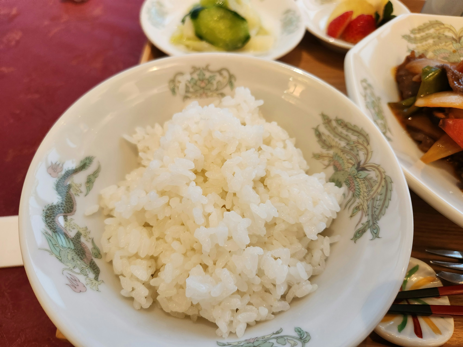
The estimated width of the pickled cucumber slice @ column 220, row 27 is twenty-seven millimetres.
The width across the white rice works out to eighty-six millimetres.
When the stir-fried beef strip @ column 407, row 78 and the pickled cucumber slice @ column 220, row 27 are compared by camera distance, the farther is the pickled cucumber slice.
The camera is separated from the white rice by one hundred twenty-five millimetres.
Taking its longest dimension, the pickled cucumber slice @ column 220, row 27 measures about forty-four millimetres.
